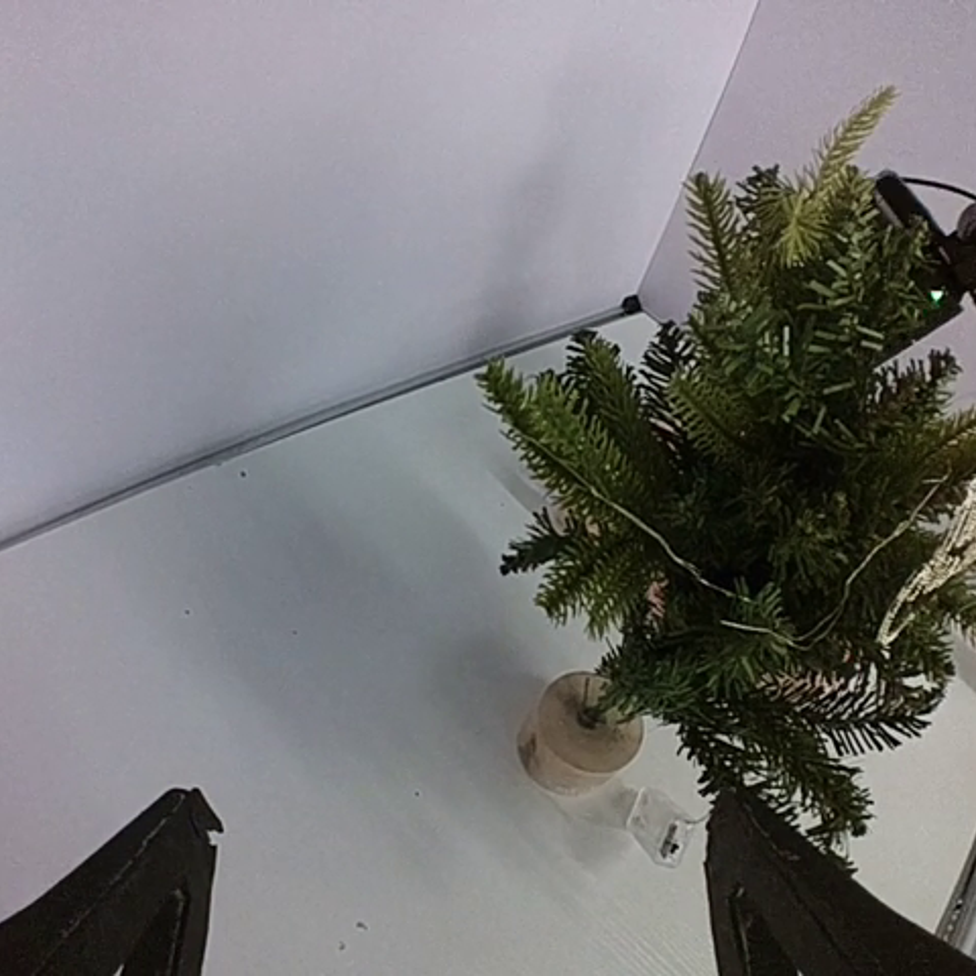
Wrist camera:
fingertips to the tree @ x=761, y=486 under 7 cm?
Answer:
Nope.
